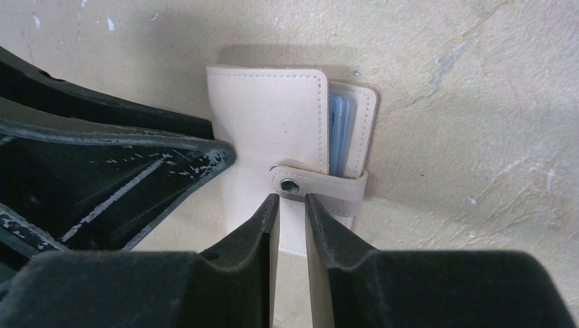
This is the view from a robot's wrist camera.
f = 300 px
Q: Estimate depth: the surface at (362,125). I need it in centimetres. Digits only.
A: 13.9
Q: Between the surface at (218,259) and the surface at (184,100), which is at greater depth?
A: surface at (184,100)
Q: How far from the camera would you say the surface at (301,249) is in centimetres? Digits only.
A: 17.9
